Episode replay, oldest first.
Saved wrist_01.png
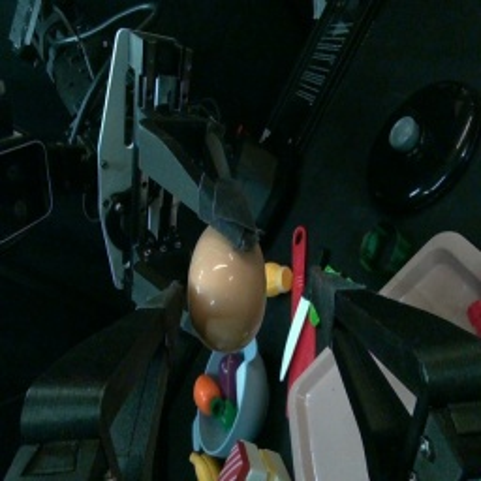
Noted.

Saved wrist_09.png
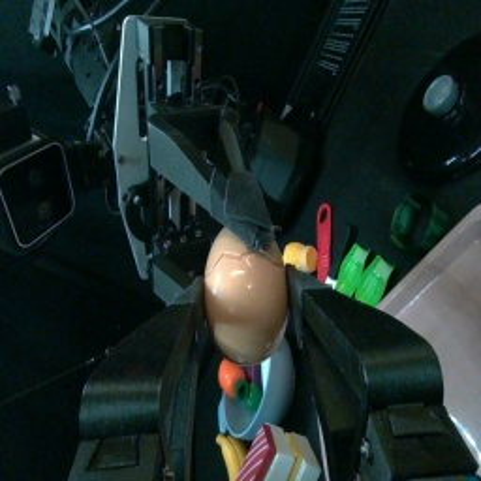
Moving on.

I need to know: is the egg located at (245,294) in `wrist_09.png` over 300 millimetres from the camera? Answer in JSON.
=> {"value": false}
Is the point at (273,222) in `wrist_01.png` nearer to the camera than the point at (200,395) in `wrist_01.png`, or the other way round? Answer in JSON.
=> {"value": "point at (200,395) in `wrist_01.png`"}
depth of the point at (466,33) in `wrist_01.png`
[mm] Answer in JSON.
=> {"value_mm": 307}
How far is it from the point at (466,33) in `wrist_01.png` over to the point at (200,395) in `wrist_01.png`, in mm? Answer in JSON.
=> {"value_mm": 454}
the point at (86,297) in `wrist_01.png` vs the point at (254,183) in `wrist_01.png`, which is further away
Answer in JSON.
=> {"value": "point at (86,297) in `wrist_01.png`"}
